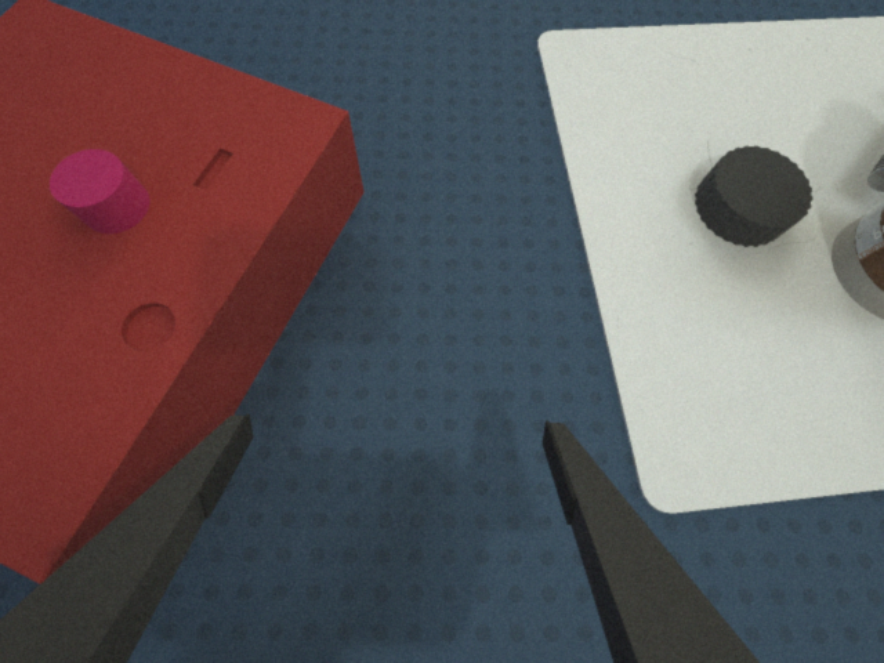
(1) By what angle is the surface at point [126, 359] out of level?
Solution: 0 degrees
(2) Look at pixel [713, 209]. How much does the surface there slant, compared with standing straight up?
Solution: 1 degree
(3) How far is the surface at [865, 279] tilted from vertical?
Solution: 1 degree
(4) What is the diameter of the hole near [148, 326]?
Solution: 0.8 inches
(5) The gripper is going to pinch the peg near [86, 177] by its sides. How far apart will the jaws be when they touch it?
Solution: 1.0 inches
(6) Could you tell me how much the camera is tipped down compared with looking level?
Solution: 70 degrees
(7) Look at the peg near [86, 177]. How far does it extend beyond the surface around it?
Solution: 0.7 inches
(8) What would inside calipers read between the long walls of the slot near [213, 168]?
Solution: 0.3 inches
